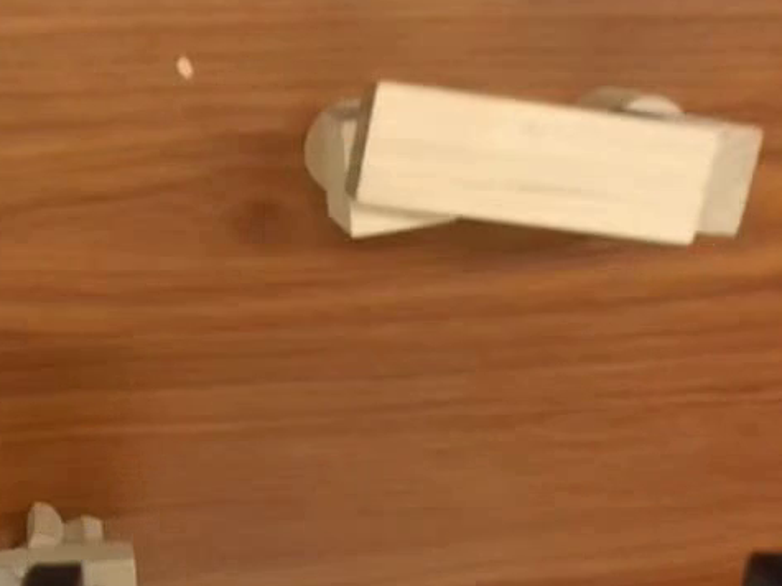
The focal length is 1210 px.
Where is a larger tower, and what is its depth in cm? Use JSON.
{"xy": [540, 165], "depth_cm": 29.5}
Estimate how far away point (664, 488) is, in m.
0.42
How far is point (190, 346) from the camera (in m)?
0.38
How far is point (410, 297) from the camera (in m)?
0.38
